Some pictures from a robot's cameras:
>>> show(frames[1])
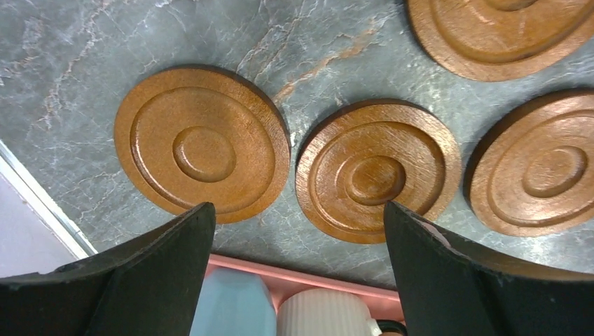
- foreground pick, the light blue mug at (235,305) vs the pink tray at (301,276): light blue mug
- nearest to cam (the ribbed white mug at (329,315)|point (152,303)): point (152,303)
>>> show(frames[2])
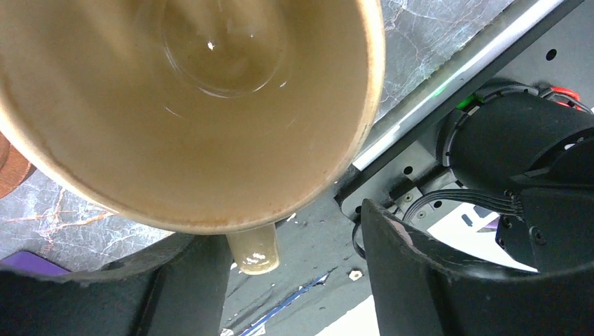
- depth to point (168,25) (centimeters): 12.6
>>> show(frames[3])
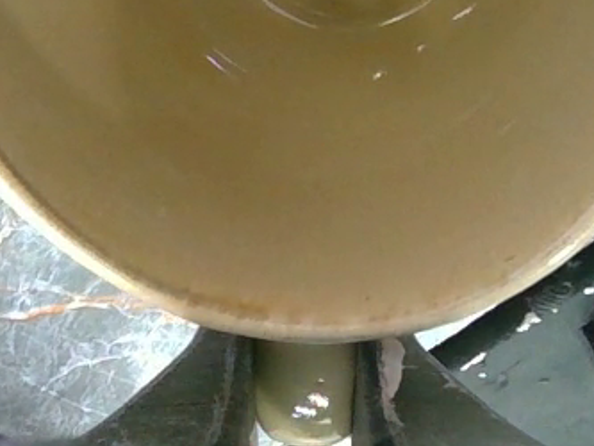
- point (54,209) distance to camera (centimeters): 10.1
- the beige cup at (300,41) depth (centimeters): 15.3
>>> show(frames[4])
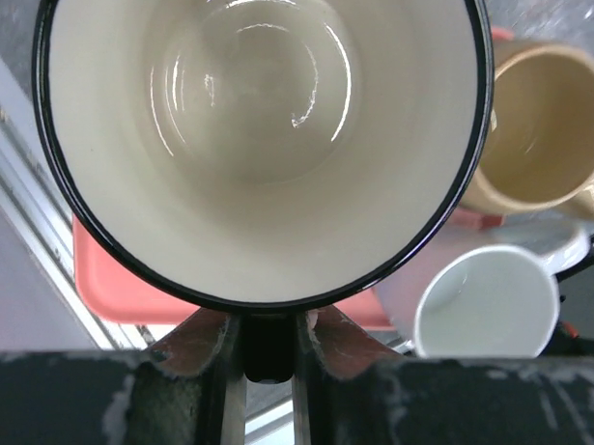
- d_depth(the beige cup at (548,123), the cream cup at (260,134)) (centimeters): 12.2
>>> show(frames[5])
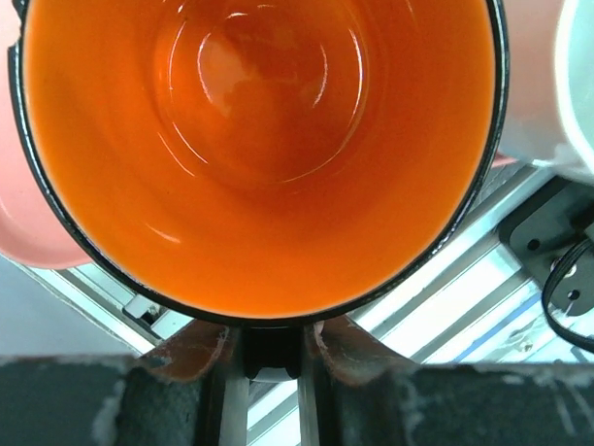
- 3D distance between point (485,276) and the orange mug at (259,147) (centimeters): 14.3
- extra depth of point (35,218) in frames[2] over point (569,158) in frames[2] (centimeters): 7.7
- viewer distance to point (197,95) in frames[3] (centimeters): 13.3
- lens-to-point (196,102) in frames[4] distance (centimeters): 12.0
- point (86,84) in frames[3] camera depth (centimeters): 11.6
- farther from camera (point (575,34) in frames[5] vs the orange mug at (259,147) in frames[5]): point (575,34) in frames[5]
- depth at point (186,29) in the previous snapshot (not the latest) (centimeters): 11.4
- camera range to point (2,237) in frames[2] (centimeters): 18.3
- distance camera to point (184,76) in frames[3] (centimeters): 13.4
